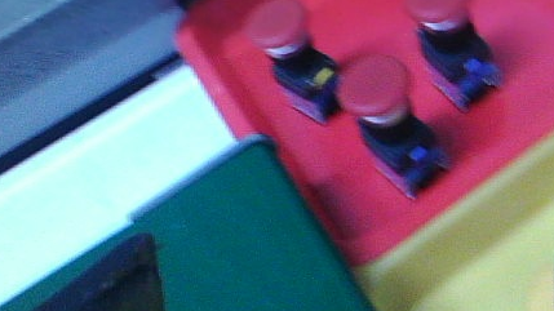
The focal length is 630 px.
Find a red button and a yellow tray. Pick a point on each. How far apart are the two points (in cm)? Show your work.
Red button: pixel (373, 89), depth ≈ 31.0 cm
Yellow tray: pixel (448, 290), depth ≈ 31.7 cm
Offset in the image plane ≈ 10.7 cm
Depth offset = 31.7 - 31.0 = 0.7 cm
Total distance = √(offset in the image plane² + depth offset²) = √(10.7² + 0.7²) = 10.7 cm
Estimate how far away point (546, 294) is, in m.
0.23
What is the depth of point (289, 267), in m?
0.28
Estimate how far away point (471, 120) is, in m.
0.37
